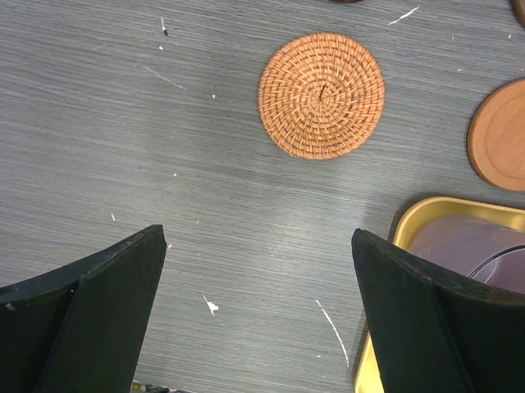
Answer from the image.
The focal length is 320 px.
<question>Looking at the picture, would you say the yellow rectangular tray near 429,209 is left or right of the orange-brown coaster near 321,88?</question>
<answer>right</answer>
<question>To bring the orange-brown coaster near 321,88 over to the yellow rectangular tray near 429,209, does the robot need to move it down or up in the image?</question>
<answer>down</answer>
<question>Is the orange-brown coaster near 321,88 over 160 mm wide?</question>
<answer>no</answer>
